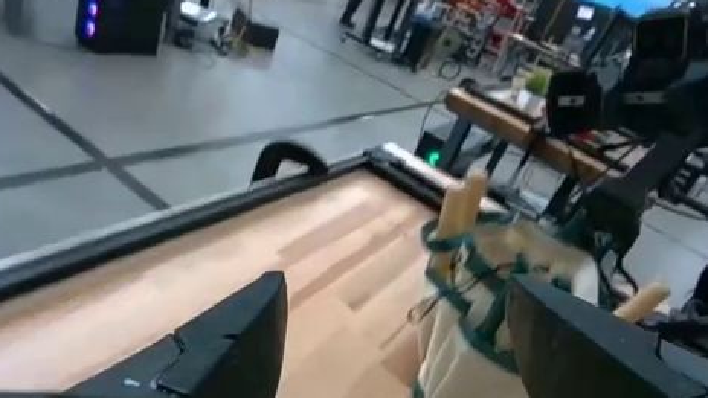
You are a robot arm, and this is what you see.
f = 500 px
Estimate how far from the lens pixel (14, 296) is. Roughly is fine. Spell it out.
thirty-seven centimetres
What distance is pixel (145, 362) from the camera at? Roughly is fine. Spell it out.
seven centimetres
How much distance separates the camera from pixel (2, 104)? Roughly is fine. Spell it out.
two hundred twenty-eight centimetres
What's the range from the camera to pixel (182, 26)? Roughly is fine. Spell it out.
four hundred eighteen centimetres
